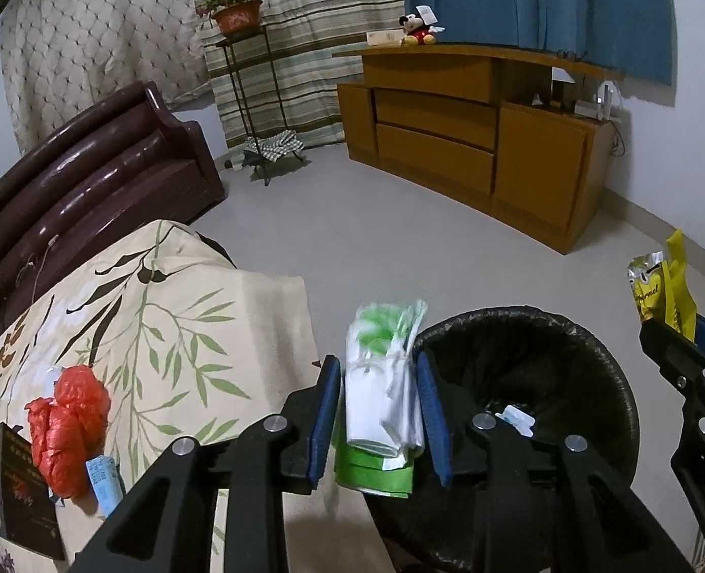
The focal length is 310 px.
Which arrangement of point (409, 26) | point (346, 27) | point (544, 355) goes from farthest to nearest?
point (346, 27) → point (409, 26) → point (544, 355)

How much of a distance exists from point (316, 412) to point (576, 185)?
1052 millimetres

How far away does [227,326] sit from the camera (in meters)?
0.184

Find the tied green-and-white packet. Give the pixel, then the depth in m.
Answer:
(381, 403), 0.100 m

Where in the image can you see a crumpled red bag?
(67,428)

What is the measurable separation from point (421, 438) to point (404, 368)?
26mm

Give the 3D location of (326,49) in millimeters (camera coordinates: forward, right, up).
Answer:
(1543, -202, 1485)

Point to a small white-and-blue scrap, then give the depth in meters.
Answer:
(516,415), 0.314 meters

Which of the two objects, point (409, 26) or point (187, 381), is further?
point (409, 26)

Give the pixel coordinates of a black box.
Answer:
[24, 499]

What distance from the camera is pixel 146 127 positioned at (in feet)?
5.110

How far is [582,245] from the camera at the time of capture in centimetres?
97.5

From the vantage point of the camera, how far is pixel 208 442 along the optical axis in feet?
0.421

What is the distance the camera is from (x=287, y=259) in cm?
121.0

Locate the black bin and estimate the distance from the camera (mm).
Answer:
(577, 347), 232 mm

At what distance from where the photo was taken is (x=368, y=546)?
0.367ft

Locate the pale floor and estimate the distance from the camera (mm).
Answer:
[374, 230], 1242 mm

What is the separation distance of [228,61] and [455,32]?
1.352m

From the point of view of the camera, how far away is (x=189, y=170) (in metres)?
1.472

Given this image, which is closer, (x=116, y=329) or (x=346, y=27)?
(x=116, y=329)

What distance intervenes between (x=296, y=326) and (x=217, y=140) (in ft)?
7.758

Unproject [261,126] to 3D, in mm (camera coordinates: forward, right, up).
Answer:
(1804, -621, 1049)

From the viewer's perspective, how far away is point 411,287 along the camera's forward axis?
3.257 feet
